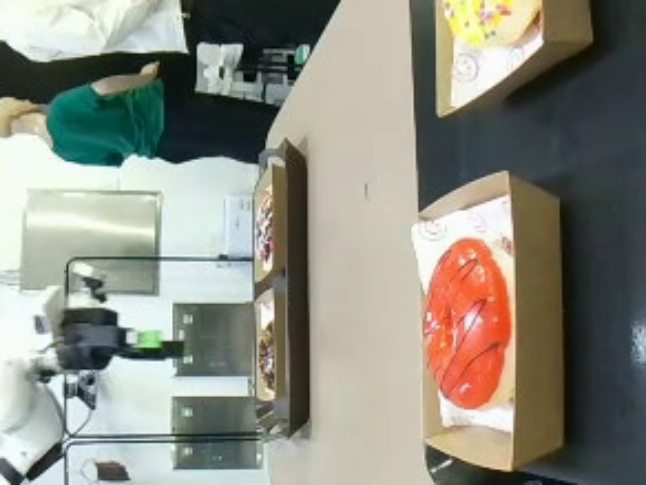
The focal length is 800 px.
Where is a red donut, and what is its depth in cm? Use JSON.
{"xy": [467, 300], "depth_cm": 40.8}
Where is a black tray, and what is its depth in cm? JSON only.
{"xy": [620, 129], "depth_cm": 32.7}
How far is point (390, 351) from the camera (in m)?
0.660
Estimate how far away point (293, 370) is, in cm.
98.3
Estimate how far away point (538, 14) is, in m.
0.348
